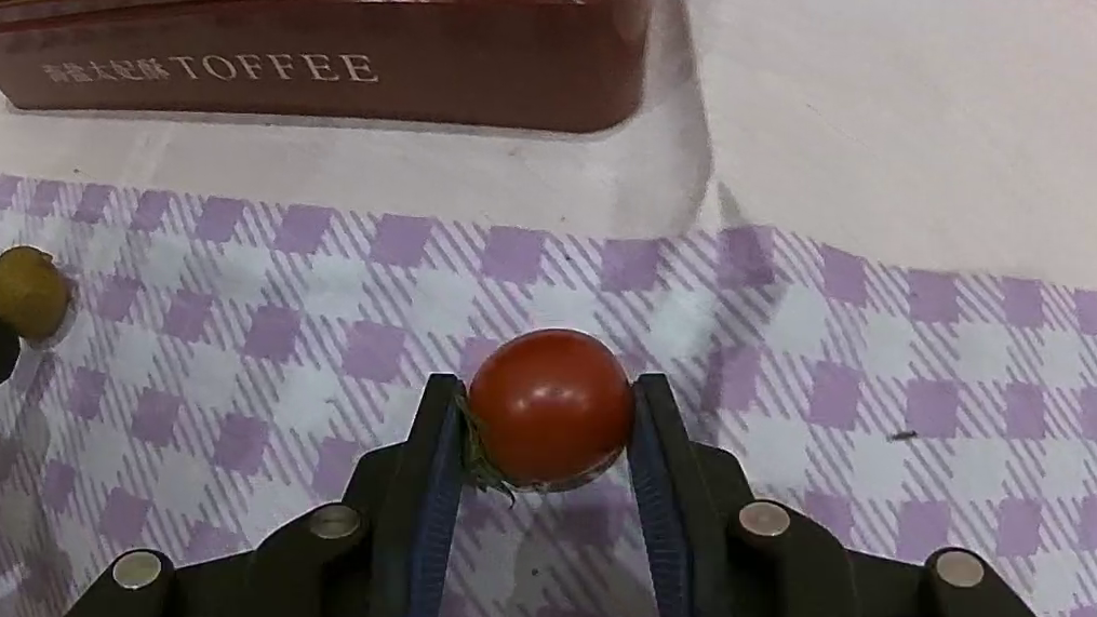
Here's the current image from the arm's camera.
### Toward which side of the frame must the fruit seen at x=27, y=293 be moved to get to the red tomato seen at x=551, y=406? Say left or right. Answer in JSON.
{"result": "right"}

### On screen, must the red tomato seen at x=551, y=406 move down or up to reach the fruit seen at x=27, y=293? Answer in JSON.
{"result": "up"}

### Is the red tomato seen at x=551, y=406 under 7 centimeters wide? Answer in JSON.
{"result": true}

